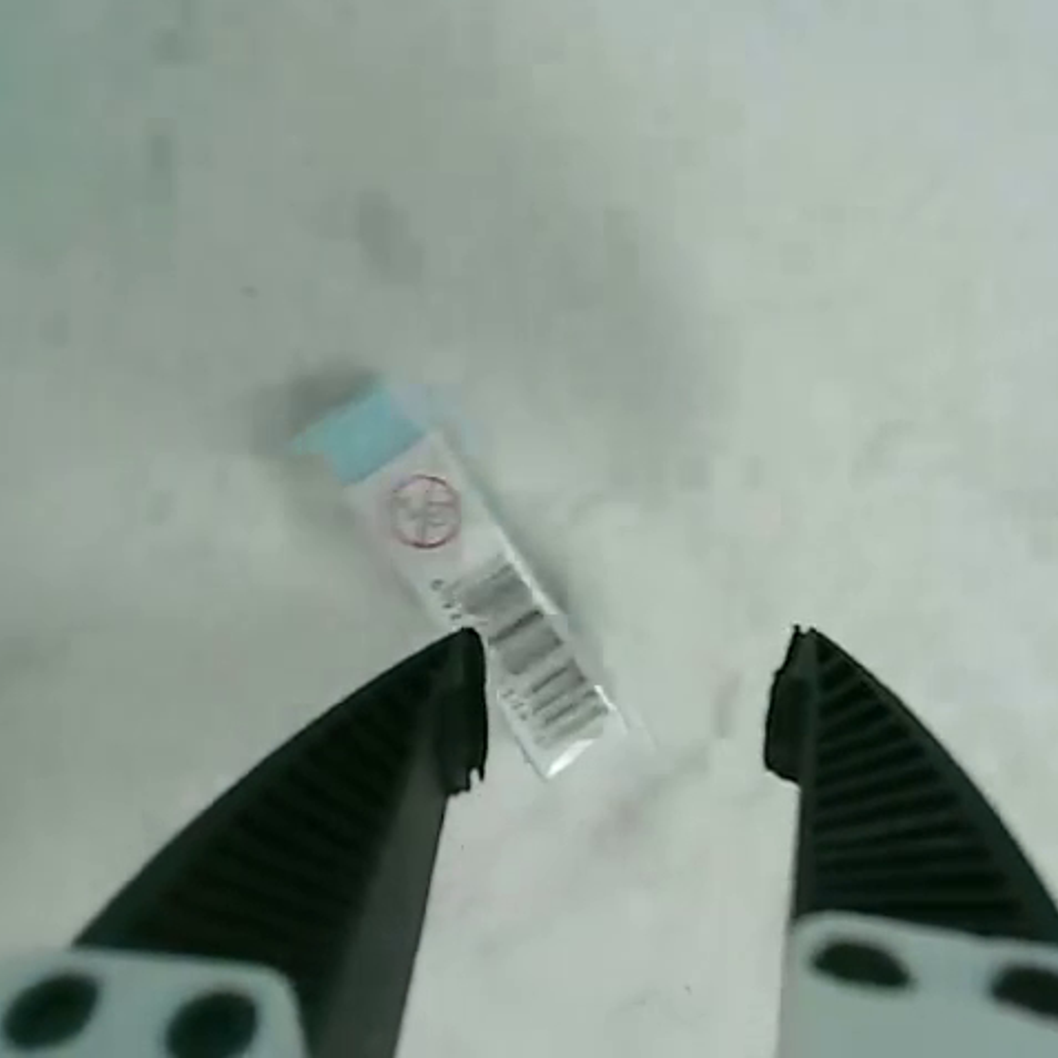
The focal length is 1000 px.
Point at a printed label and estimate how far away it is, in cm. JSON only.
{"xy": [462, 582], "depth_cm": 15.9}
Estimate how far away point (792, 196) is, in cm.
16.1
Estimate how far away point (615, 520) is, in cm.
16.9
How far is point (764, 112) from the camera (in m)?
0.159
